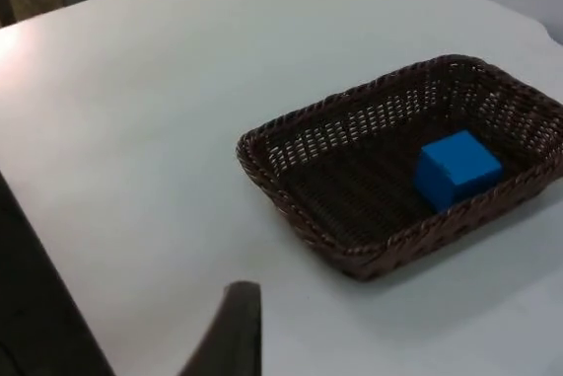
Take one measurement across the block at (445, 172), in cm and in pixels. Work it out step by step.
True size: about 7.2 cm
Endpoints: (416, 187), (490, 152)
Apparent size = sqrt((490 - 416)^2 + (187 - 152)^2) = 82 px
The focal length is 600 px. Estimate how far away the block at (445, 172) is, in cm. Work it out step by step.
Depth = focal length * true size / apparent size = 600 * 7.2 / 82 = 52.7 cm
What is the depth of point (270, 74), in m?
0.759
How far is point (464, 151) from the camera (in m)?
0.537
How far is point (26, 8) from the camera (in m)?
2.459
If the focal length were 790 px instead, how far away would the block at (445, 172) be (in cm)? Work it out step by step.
Depth = focal length * true size / apparent size = 790 * 7.2 / 82 = 69.4 cm
